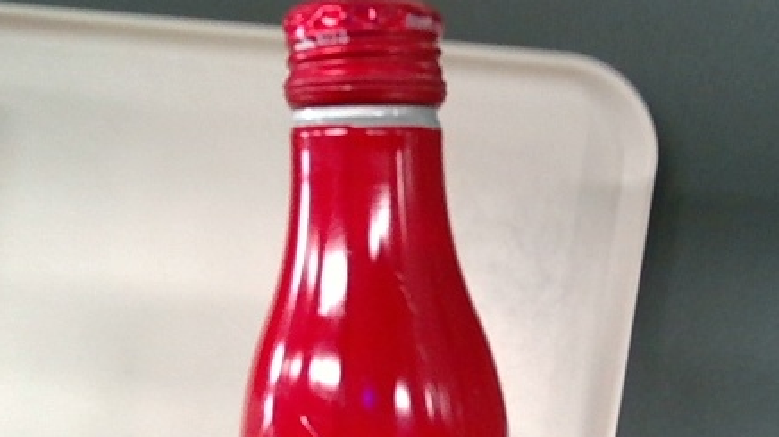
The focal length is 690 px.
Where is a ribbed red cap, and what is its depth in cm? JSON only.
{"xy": [361, 40], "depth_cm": 9.6}
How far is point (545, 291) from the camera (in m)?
0.253
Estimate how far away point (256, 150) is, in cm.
26.8
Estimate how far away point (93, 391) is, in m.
0.279
